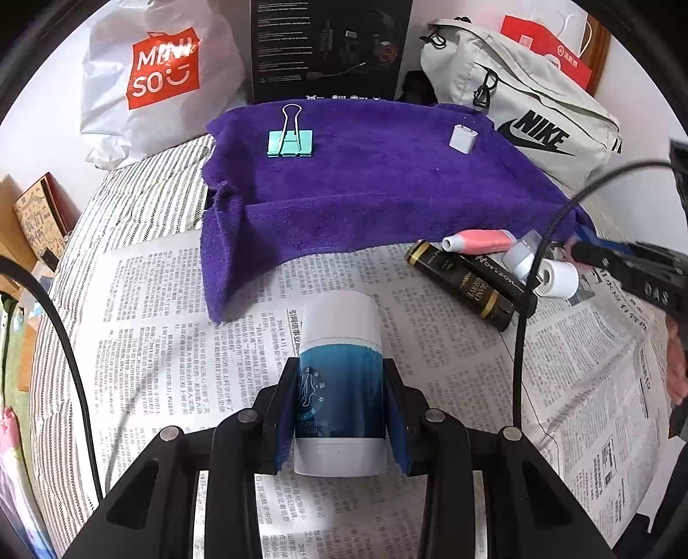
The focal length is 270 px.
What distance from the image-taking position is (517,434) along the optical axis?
2.40 inches

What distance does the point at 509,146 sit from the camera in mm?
240

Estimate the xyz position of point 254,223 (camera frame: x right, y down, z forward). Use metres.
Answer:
(-0.044, -0.040, 0.129)

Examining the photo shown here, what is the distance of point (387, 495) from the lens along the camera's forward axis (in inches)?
3.64

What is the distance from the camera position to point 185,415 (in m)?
0.11

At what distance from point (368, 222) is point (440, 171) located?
0.14 m

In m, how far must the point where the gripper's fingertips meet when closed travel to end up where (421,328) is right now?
0.05

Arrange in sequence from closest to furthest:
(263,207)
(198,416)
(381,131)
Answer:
1. (198,416)
2. (263,207)
3. (381,131)

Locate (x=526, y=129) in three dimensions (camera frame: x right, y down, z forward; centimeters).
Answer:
(26.9, -24.5, 24.8)

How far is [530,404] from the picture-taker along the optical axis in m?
0.12

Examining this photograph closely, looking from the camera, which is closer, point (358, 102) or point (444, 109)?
point (358, 102)

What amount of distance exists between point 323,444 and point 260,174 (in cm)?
20.4

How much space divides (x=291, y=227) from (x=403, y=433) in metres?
0.12

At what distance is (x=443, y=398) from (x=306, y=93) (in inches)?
15.14

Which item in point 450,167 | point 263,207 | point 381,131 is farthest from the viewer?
point 381,131

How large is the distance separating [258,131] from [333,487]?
0.992 ft

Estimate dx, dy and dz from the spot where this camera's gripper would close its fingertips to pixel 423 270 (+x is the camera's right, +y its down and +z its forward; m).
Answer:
(0.052, -0.052, 0.025)

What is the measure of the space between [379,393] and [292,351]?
5.5 cm

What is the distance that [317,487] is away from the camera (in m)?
0.09

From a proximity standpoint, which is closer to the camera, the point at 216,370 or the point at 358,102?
the point at 216,370

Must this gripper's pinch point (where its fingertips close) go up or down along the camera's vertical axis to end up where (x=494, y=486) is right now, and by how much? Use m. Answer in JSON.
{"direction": "down", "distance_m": 0.019}

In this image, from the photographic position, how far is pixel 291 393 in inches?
3.56

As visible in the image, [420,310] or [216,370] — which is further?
[420,310]

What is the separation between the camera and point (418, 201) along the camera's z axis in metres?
0.14

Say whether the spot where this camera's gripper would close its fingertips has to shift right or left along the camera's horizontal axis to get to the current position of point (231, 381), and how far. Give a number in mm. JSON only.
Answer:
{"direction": "left", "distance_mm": 53}

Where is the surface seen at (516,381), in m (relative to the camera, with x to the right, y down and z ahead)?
(0.104, 0.048, 0.124)

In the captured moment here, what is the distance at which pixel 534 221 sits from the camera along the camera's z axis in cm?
17.2
